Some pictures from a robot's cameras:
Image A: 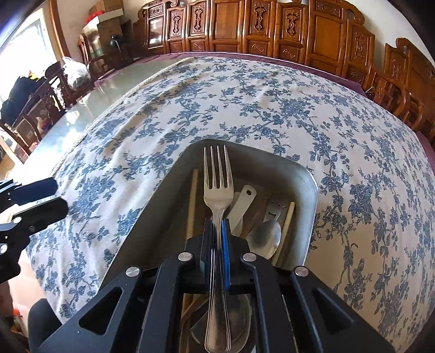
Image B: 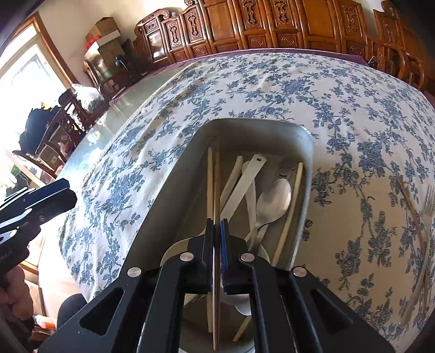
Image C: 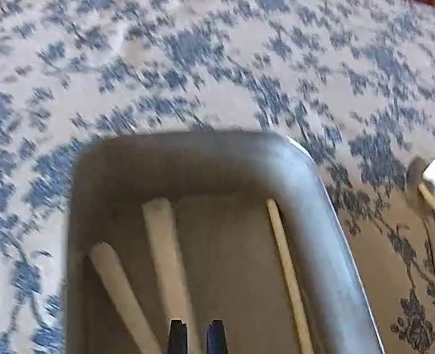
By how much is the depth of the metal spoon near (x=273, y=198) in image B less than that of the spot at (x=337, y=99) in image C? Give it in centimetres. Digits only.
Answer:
20.2
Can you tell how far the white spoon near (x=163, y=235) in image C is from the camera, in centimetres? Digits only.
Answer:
21.5
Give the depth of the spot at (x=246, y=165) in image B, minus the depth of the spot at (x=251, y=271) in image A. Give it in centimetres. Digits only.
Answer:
11.2
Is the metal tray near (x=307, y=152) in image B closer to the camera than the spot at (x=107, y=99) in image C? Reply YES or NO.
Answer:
YES
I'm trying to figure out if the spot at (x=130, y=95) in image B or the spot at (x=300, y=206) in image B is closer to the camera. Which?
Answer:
spot at (x=300, y=206) in image B
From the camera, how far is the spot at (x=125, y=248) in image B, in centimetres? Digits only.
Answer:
18.5
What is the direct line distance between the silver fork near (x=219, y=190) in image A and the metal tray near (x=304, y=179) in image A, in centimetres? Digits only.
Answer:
7.6
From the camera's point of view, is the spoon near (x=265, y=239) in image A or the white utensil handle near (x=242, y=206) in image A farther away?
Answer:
white utensil handle
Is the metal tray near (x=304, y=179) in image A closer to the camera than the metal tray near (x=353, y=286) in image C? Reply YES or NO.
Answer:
YES
